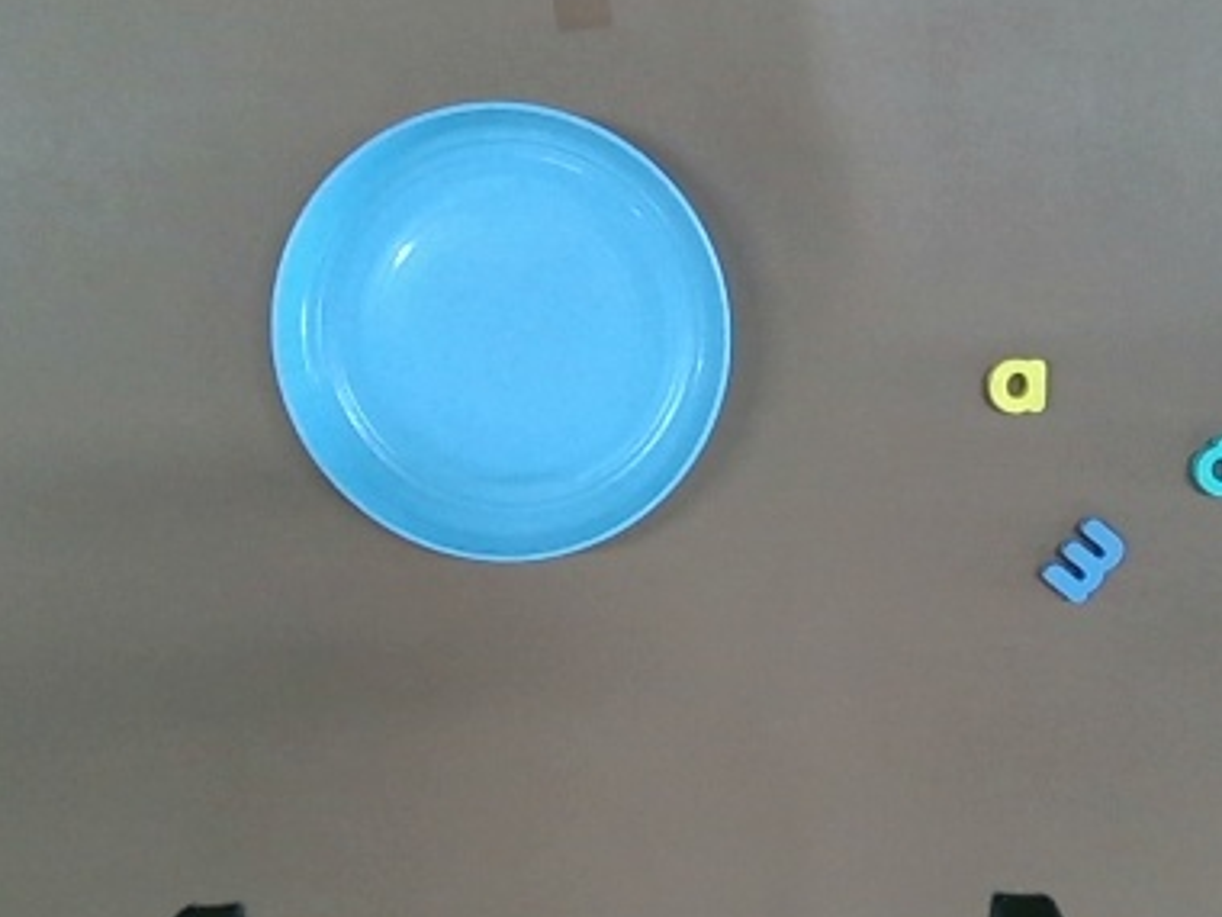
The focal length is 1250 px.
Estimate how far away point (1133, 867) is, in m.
0.610
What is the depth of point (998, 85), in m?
0.543
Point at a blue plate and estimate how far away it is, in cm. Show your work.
Position in the image: (496, 294)
Edge pixels: (274, 333), (728, 333)
Size in pixels = 728 − 274 = 454 px
Actual size ≈ 19.6 cm
Distance from the camera = focal length × actual size ÷ size in pixels = 1250 × 19.6 ÷ 454 = 54.0 cm
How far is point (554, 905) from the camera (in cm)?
61.2
